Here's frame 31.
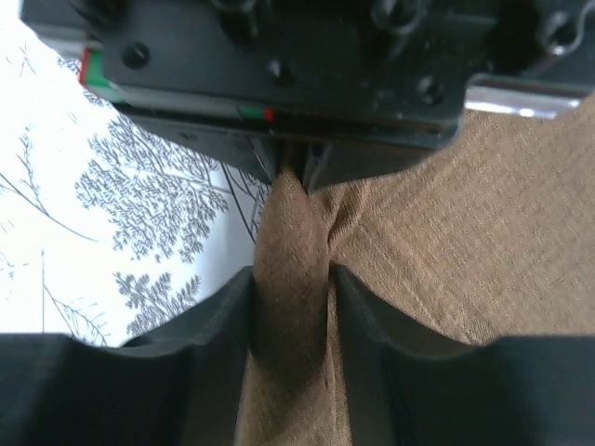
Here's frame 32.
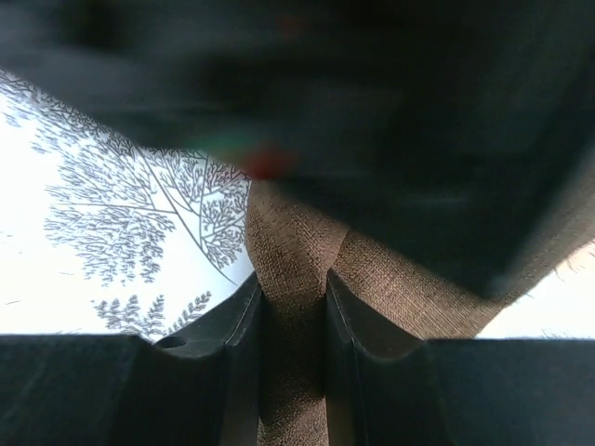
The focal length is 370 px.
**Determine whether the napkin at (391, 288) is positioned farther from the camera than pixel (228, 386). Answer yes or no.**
Yes.

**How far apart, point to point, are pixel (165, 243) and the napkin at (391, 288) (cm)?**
9.7 cm.

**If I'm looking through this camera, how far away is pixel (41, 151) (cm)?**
15.1 cm.

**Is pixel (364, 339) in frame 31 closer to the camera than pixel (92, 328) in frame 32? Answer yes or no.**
Yes.

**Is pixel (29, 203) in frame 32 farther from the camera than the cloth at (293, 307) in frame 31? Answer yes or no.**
Yes.

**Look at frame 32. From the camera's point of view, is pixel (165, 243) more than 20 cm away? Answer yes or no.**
No.

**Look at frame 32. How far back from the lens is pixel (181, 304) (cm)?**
16.1 cm.

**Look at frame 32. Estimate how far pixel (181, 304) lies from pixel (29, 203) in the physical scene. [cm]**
7.8 cm.

